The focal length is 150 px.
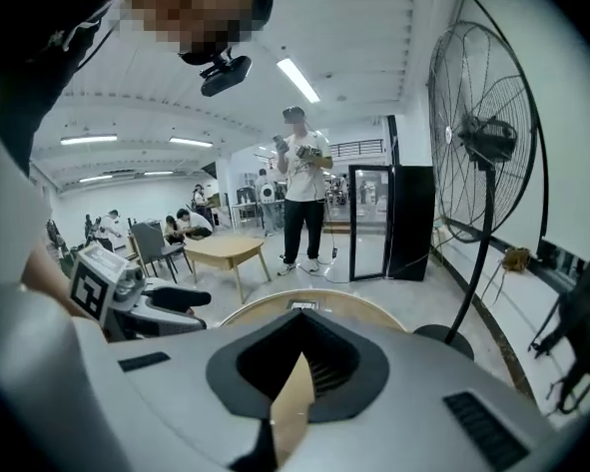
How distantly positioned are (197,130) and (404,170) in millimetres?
4783

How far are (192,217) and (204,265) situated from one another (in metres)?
1.457

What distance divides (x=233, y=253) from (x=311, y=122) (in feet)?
13.482

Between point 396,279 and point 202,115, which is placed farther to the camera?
point 202,115

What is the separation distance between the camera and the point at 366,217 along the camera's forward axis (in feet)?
4.076

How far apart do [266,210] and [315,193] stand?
2742 mm

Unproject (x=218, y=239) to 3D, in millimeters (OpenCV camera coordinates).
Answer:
(-926, 49, 1718)

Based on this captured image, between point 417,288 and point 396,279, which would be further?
point 396,279

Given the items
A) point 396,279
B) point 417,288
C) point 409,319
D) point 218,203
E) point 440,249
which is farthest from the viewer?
point 218,203

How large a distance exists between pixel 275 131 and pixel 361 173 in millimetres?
4420

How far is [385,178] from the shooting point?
1.130 m

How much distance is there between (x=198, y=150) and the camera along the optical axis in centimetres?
437.3

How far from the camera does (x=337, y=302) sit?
0.543 meters

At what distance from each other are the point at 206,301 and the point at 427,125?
3.275 metres

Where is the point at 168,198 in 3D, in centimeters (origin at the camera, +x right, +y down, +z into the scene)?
(-525.5, -153.6, 514.3)

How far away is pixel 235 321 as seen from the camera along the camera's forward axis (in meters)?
0.483

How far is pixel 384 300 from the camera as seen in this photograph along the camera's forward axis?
109.2 centimetres

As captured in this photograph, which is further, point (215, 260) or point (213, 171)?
point (213, 171)

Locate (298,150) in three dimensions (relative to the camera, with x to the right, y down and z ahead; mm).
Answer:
(29, -743, 1199)

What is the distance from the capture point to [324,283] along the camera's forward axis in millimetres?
1482

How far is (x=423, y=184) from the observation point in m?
0.990

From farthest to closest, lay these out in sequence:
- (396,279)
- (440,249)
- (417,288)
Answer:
(440,249) > (396,279) > (417,288)

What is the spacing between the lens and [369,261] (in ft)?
4.532
